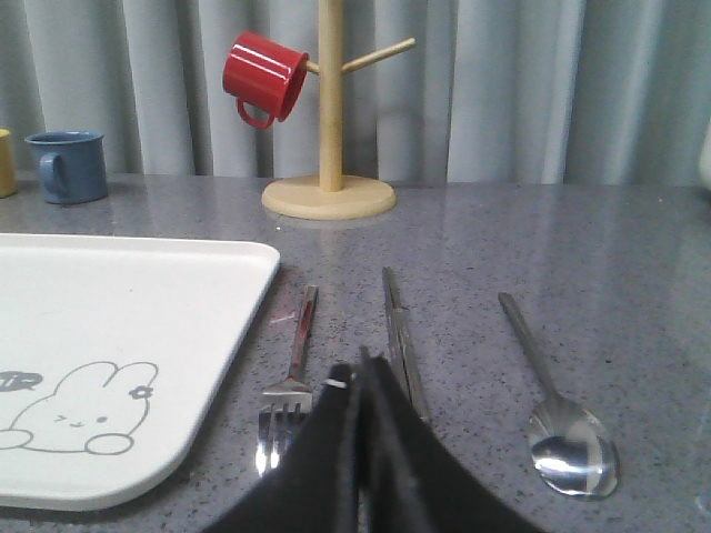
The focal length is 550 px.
the fork at (287, 399) L/R of the gripper = left
fingertip-to-spoon handle at (531, 350) distance (cm) = 23
range to the plate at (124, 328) from gripper tips (cm) = 27
